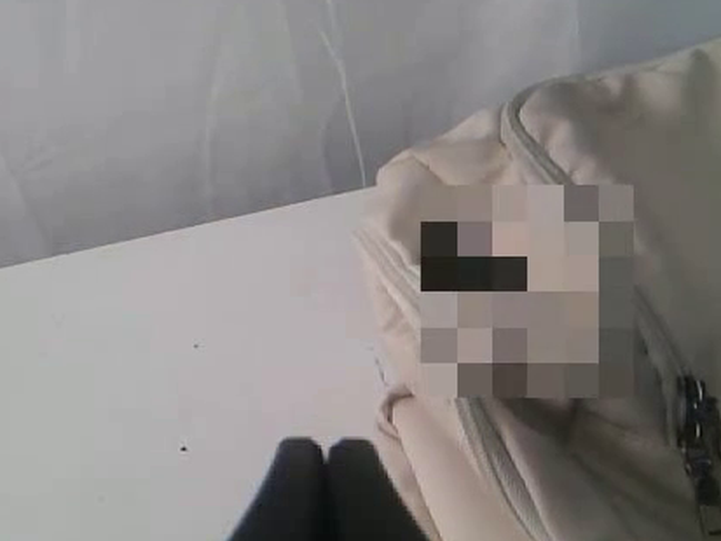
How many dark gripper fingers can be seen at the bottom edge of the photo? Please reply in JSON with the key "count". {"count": 2}
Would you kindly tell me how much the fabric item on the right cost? I'm sorry, but I can't tell its price from the photo.
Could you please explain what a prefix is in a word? A prefix is a group of letters added to the start of a word to change its meaning.
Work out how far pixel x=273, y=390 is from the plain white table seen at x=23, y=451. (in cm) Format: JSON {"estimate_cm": 16.3}
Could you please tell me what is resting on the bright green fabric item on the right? The fabric item is beige, not green.
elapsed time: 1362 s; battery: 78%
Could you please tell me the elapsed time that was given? 1362 seconds
